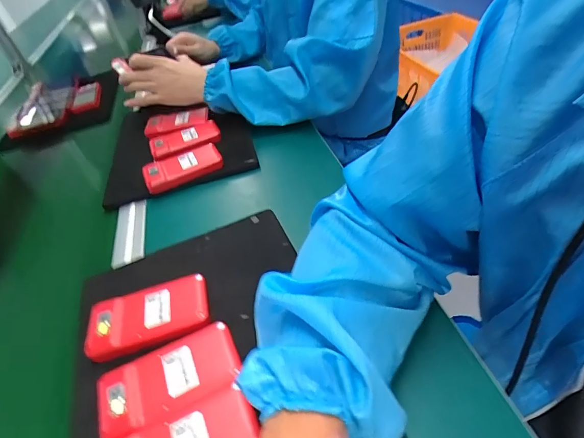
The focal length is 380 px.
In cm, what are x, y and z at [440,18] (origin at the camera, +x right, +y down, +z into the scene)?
(85.3, -115.6, 216.1)

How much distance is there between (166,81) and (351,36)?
340mm

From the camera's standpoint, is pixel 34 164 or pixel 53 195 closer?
pixel 34 164

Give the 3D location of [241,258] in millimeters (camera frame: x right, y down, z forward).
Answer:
(-61, 48, 458)

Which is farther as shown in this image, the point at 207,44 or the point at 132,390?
the point at 207,44

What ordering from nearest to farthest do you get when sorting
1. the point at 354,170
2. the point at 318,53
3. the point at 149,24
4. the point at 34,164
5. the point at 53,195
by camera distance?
the point at 354,170 < the point at 318,53 < the point at 149,24 < the point at 34,164 < the point at 53,195

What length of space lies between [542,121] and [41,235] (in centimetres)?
162.6

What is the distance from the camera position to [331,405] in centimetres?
23.3

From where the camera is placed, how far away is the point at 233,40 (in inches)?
36.20

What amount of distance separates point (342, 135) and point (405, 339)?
66.0 cm

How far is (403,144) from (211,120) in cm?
45.9

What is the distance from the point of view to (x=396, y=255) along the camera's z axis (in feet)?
1.005

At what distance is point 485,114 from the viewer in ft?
0.848

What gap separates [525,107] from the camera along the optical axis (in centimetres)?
23.4

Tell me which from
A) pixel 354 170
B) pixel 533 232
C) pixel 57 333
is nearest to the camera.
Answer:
pixel 533 232

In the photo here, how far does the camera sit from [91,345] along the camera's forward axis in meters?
0.358

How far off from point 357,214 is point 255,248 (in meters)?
0.174

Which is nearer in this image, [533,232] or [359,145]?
[533,232]

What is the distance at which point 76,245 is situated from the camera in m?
1.534

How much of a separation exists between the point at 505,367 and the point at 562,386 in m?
0.053

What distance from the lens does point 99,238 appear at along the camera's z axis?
1.575m

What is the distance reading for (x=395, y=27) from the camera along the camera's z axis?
794 mm

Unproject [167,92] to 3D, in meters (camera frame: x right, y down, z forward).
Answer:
(-0.235, -0.238, 0.706)
